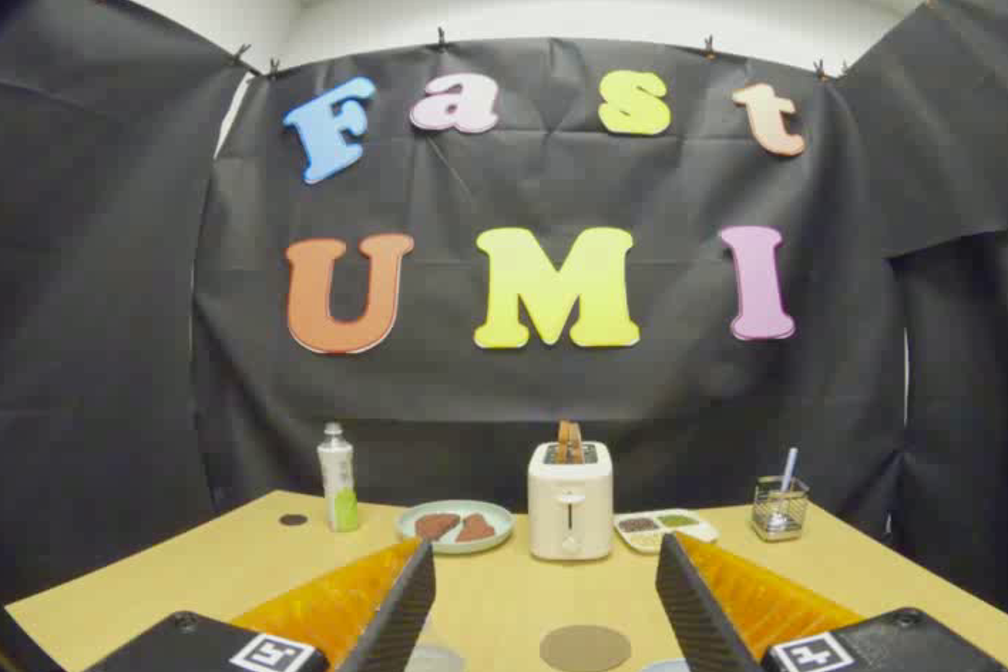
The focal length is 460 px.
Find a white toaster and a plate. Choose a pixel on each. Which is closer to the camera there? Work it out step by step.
White toaster: at (568, 487), depth ≈ 59.3 cm
Plate: at (466, 508), depth ≈ 76.8 cm
Compare the depths: 59.3 < 76.8
Closer to the camera: white toaster
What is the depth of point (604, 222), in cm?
92.4
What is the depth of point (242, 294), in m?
0.829
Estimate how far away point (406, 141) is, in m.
0.914
